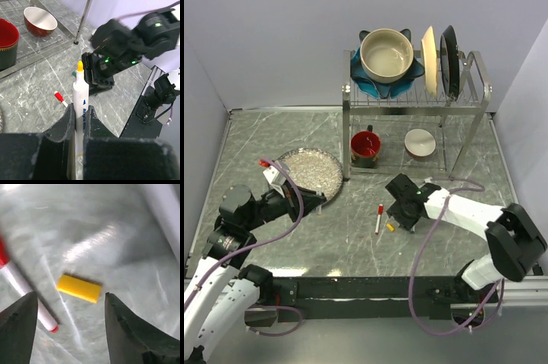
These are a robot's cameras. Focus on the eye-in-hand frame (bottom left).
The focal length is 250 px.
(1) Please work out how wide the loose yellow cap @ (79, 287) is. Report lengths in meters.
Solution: 0.012 m, roughly.
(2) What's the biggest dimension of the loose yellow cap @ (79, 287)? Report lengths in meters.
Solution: Estimated 0.030 m.
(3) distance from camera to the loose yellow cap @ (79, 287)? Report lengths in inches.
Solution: Depth: 7.0 in.
